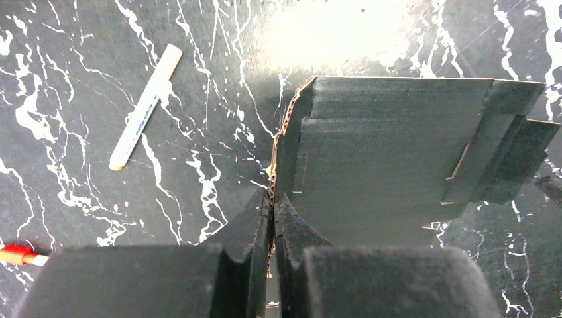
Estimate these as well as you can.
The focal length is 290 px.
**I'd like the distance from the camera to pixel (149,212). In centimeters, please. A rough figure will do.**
28 cm

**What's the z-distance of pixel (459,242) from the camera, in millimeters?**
283 mm

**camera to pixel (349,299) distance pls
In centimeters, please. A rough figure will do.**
3 cm

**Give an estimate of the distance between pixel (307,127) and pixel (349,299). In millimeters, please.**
140 mm

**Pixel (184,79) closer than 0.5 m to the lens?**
yes

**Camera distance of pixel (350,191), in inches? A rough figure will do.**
8 in

